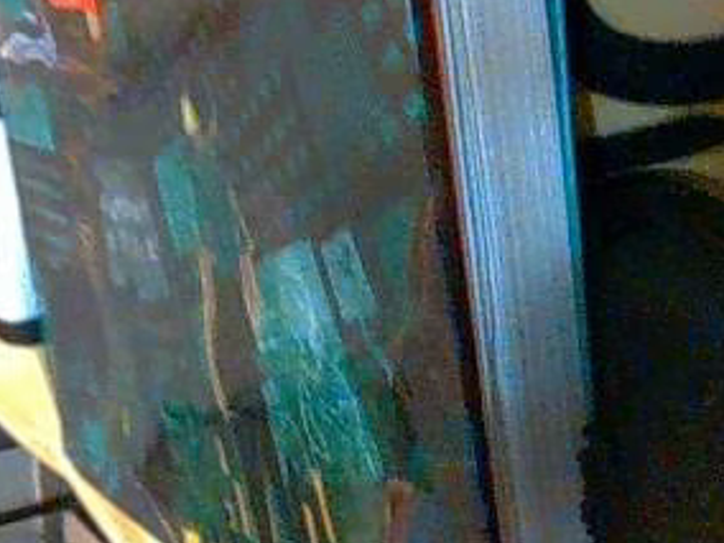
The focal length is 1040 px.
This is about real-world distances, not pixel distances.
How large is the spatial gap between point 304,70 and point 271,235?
0.89 inches

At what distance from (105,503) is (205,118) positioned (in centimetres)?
11.0

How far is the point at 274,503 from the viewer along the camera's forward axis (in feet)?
0.439

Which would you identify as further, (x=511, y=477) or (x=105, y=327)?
(x=105, y=327)

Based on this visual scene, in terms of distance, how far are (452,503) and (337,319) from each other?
0.020m

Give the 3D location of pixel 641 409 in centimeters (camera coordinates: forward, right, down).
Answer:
(8.7, 2.1, 1.1)

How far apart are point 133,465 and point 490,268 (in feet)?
0.366

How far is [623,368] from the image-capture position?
0.089 metres

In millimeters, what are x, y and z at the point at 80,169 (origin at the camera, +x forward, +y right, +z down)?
(163, -46, -16)

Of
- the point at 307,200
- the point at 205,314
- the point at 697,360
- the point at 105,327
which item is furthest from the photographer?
the point at 105,327

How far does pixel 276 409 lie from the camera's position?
0.410 feet

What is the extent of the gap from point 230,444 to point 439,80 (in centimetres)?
7.3

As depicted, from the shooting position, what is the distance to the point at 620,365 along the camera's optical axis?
0.293 ft

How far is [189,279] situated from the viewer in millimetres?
137

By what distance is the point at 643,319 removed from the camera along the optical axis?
8.7cm

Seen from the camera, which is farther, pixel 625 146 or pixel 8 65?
pixel 8 65

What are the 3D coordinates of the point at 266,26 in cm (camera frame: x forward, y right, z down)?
(10.0, -0.9, -2.4)

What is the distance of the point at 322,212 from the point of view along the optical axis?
3.99 inches

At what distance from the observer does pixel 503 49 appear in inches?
3.26

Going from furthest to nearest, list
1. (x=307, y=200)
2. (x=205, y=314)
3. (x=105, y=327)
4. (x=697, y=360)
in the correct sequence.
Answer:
(x=105, y=327), (x=205, y=314), (x=307, y=200), (x=697, y=360)

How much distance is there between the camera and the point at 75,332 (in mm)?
188

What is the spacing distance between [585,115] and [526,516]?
0.035 metres

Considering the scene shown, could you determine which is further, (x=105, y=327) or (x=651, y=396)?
(x=105, y=327)
